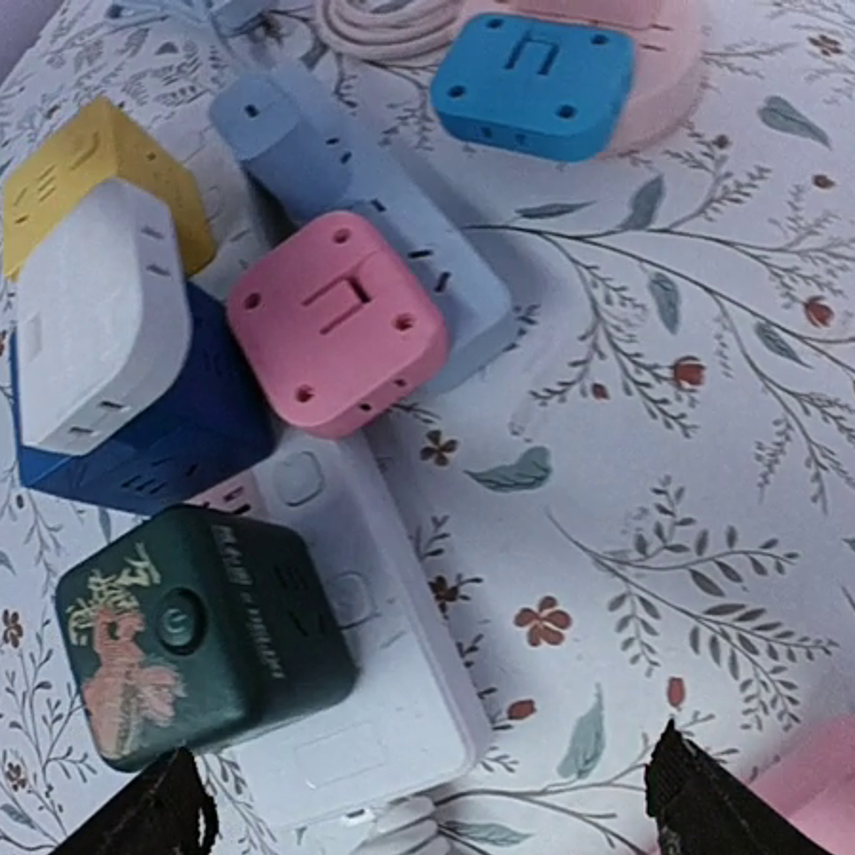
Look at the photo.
the white adapter at (103, 313) sideways distance from gripper: 0.07 m to the left
shift to point the gripper at the pink plug at (336, 324): 0.03 m to the left, then 0.04 m up
fingertip distance (the white power strip at (408, 732)): 0.09 m
the pink plug at (336, 324) forward distance from tips along the approach axis: 0.13 m
